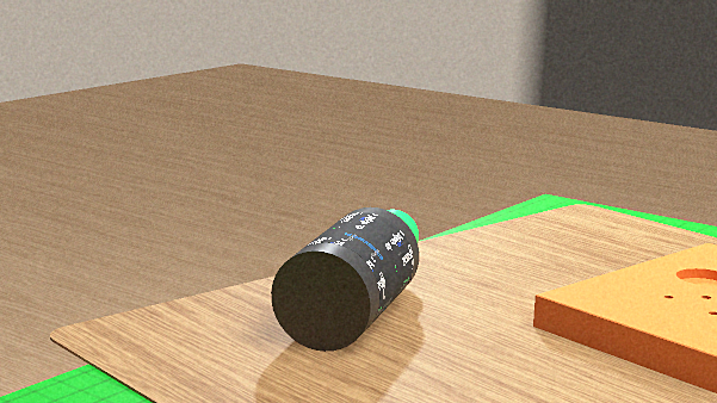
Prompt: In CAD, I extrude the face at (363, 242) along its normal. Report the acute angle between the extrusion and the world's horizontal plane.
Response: Around 63 degrees

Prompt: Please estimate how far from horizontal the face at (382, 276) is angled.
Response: Around 70 degrees

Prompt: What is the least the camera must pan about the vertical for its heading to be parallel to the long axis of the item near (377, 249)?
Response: Around 18 degrees

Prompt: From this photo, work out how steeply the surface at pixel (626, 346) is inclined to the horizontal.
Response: Around 90 degrees

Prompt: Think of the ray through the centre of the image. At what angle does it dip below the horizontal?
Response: Around 15 degrees

